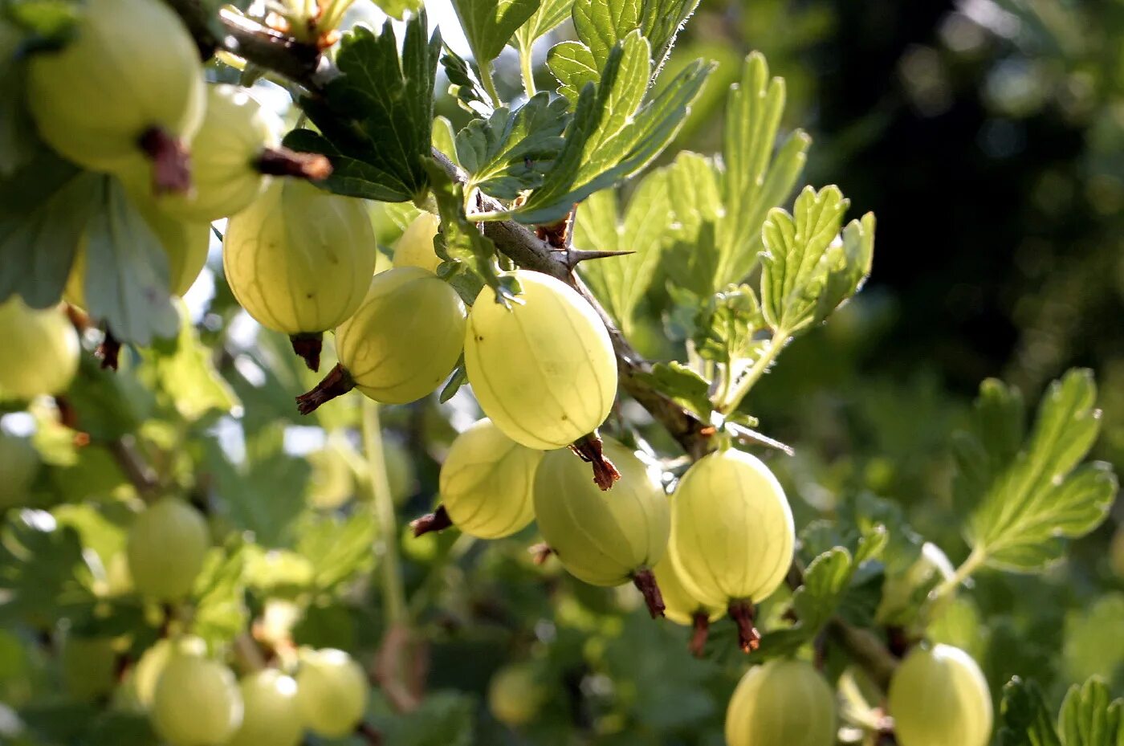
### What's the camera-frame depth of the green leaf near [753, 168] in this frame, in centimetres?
Around 23.5 centimetres

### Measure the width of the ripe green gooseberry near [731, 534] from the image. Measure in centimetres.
Around 1.5 centimetres

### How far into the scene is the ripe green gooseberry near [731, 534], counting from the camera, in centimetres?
Around 18.9 centimetres

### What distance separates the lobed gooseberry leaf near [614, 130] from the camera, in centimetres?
Around 17.6 centimetres

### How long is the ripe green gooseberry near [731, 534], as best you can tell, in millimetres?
Around 25 millimetres

